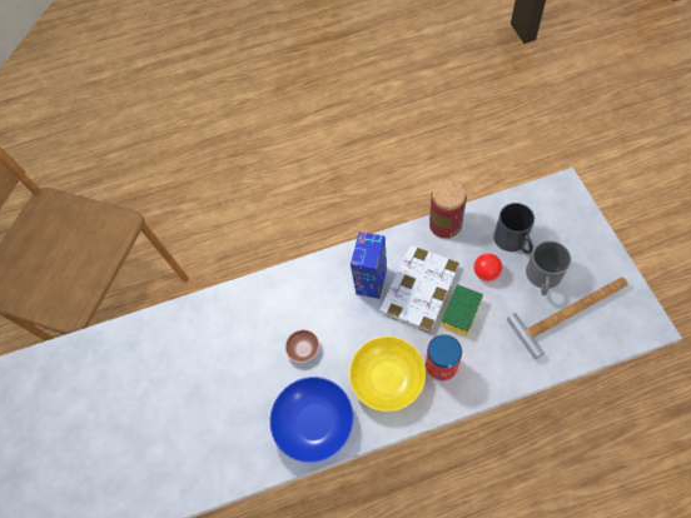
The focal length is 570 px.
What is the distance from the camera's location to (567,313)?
130.6 cm

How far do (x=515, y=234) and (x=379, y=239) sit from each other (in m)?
0.330

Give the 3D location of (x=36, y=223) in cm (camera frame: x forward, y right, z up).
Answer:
(187.1, -99.9, 11.6)

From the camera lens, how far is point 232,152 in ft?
8.262

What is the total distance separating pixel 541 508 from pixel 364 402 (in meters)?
0.904

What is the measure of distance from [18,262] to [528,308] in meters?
1.535

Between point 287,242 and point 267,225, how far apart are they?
0.117 m

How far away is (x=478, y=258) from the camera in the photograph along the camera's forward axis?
4.460 feet

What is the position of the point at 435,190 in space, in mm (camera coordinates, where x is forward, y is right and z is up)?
(1341, 211, 161)

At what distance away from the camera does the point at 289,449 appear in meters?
1.222

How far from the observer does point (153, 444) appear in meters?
1.284

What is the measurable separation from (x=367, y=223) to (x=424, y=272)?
3.035 feet

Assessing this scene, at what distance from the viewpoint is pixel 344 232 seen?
2.282 metres

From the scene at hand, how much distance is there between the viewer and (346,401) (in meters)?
1.250

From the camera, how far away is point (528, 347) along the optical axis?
4.205 feet

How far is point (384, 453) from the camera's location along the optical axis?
1884mm

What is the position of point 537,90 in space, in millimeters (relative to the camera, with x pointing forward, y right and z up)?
(2519, 853, 747)

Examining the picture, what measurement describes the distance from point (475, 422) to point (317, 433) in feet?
2.722
